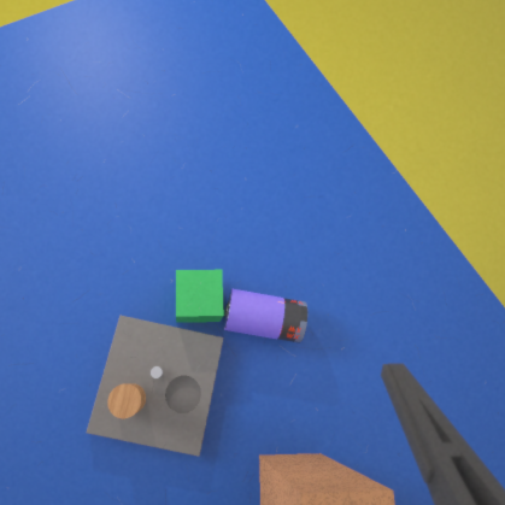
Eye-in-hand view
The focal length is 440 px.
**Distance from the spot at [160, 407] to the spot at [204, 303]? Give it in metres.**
around 0.083 meters

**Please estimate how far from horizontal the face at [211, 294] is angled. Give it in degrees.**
around 0°

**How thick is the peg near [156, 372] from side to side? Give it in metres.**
around 0.008 meters

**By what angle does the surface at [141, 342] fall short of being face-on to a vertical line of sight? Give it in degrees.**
around 0°

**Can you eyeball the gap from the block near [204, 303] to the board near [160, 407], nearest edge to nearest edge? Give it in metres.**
around 0.005 meters

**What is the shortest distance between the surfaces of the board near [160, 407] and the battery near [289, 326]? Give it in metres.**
around 0.006 meters

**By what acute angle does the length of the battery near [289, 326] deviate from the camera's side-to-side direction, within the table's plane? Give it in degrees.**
around 8°

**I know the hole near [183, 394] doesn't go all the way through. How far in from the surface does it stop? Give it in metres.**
around 0.005 meters

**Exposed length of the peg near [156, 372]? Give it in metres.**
around 0.007 meters

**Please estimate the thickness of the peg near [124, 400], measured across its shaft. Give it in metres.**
around 0.021 meters

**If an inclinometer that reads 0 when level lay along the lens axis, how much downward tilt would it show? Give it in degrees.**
around 71°

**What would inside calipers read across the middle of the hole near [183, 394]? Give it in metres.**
around 0.027 meters

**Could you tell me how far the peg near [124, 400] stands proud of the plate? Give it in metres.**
around 0.040 meters

